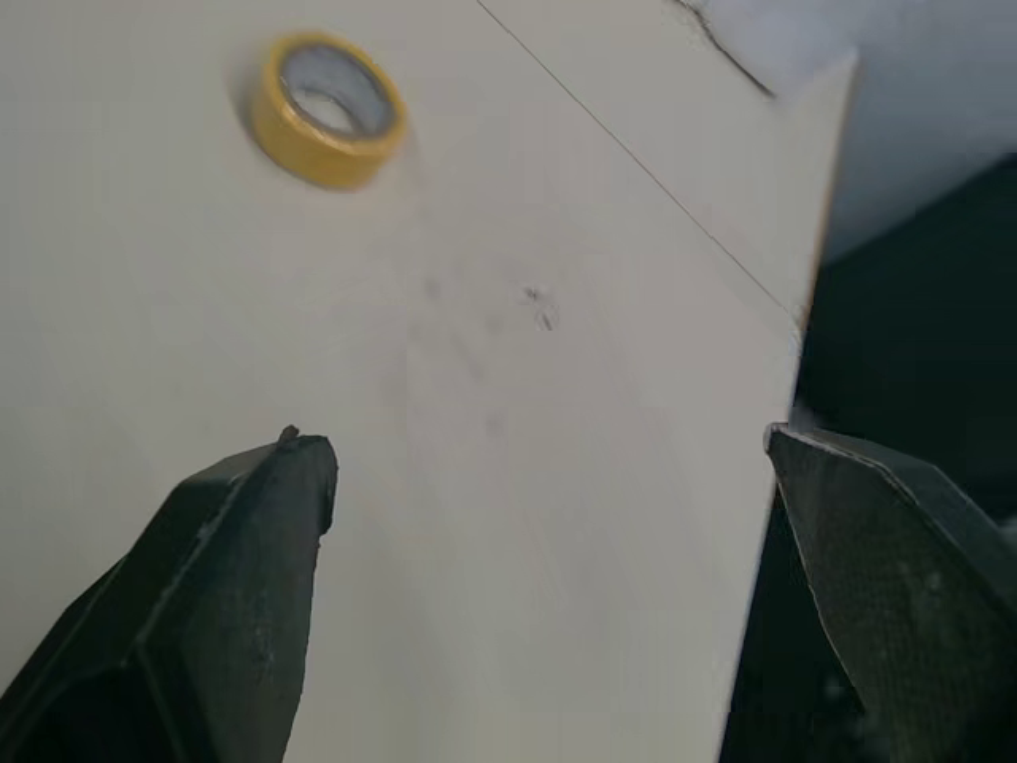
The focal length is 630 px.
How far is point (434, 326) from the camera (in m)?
0.209
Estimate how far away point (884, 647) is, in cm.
7.1
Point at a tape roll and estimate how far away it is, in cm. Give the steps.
Position in the image: (320, 83)
Endpoints: (259, 84), (400, 140)
Span in pixels = √((400 - 259)² + (140 - 84)²) = 152 px
True span ≈ 4.4 cm
Distance = focal length × true span / span in pixels = 630 × 4.4 / 152 = 18.2 cm
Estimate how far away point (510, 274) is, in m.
0.236
